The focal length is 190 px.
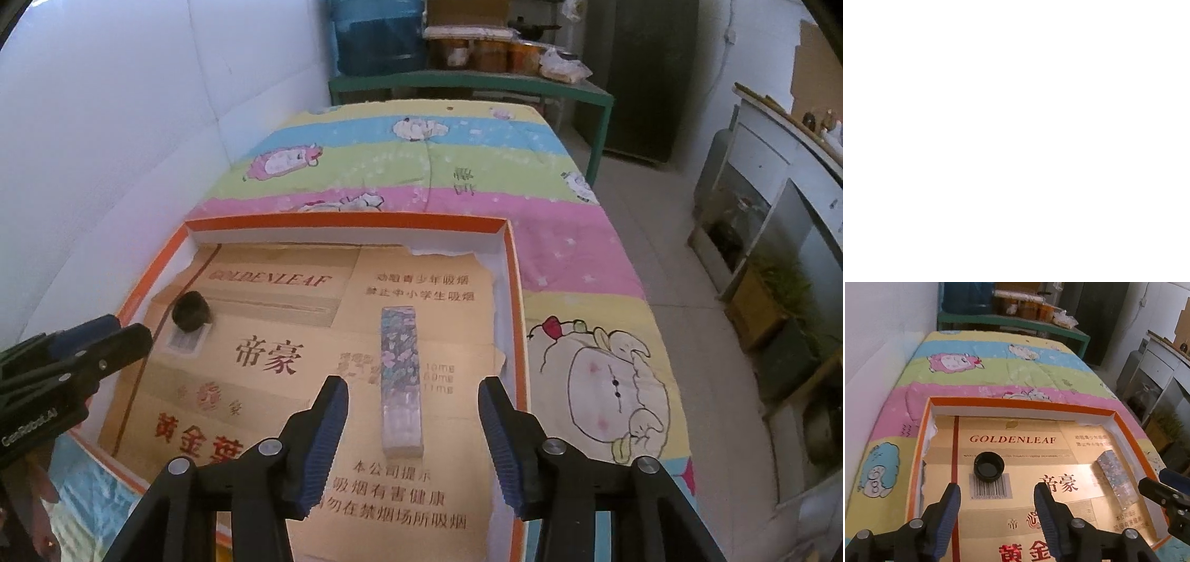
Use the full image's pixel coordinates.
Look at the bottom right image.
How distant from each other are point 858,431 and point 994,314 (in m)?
0.866

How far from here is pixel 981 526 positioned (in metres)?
0.144

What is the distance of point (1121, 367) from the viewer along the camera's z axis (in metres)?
1.925

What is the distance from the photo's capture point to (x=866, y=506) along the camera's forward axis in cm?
12.4

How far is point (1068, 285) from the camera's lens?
1.574 metres

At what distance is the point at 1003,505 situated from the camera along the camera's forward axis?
0.537 feet

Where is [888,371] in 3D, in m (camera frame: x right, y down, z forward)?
(-0.219, -0.094, 0.260)

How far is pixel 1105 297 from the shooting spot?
1518 mm

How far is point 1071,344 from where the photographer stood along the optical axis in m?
1.871

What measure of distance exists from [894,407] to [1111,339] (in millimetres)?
2371

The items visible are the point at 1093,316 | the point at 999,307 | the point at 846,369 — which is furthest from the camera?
the point at 1093,316

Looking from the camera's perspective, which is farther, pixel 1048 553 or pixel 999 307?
pixel 999 307

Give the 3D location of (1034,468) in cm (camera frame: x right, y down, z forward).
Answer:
(1.9, 5.1, 20.4)

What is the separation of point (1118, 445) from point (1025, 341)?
44.7 cm

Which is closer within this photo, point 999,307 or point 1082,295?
point 999,307

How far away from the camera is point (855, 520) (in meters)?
0.110

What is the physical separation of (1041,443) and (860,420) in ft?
0.781
